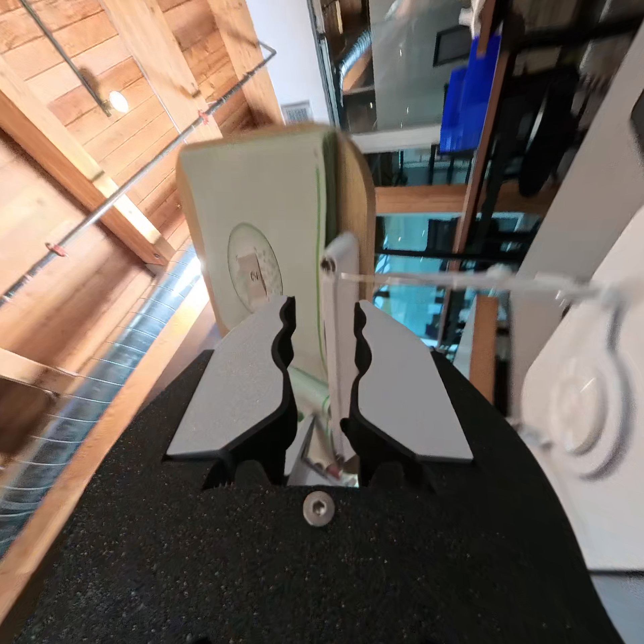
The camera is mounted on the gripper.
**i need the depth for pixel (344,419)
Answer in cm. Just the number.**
22.9

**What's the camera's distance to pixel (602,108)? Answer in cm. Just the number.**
23.3

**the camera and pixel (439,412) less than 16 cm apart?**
Yes.

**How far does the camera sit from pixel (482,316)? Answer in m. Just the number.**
0.430

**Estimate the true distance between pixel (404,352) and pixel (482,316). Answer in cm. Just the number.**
40.7

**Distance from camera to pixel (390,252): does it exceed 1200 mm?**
Yes.

